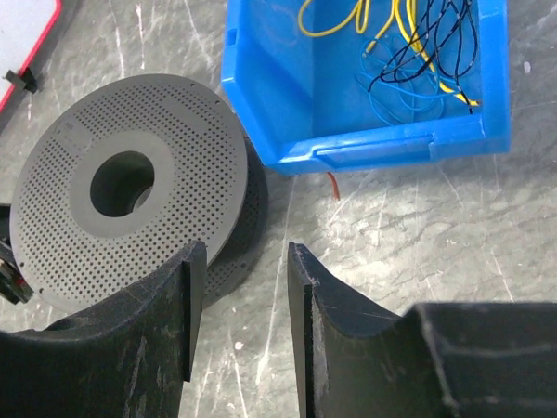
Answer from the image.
Using depth, how far is point column 38, row 186 from point column 245, row 383?
(A) 0.463 m
(B) 0.232 m
-> B
Answer this for the image: point column 238, row 124 closer to the camera than point column 62, row 34?
(A) No
(B) Yes
-> B
Work out how far point column 38, row 186 is from the camera's viewpoint.
(A) 0.320 m
(B) 0.096 m
(C) 0.175 m
-> A
Range to point column 245, row 383?
(A) 0.617 m
(B) 0.322 m
-> B
For this photo, is point column 296, row 281 or point column 96, row 166 closer to the camera?
(A) point column 96, row 166
(B) point column 296, row 281
-> B
At what distance from the camera does point column 16, row 237 appear?
(A) 0.101 m
(B) 0.146 m
(C) 0.212 m
(D) 0.308 m
-> D
